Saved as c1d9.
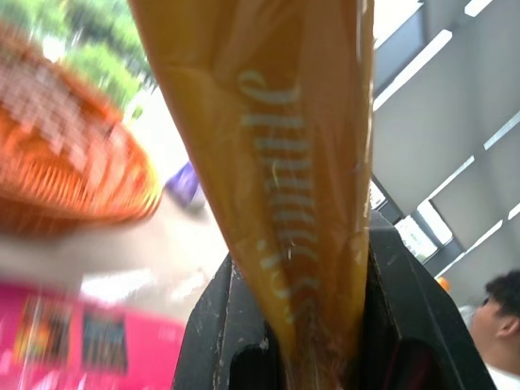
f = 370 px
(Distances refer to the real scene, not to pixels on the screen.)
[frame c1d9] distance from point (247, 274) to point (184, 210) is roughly 45.4 cm
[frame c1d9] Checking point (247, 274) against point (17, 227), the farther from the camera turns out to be point (17, 227).
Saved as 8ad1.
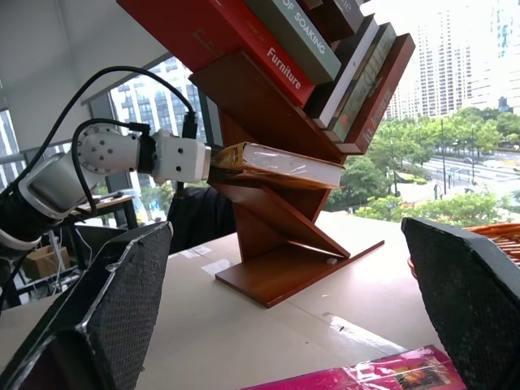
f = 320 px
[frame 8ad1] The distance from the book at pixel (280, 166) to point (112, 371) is 30.7 cm.
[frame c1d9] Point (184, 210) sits 50.3 cm from the camera.
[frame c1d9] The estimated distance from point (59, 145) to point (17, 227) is 10.5 cm.
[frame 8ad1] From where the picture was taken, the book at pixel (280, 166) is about 35.6 cm away.
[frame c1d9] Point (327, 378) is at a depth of 6.3 cm.
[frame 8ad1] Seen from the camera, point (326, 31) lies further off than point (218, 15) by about 7.1 cm.
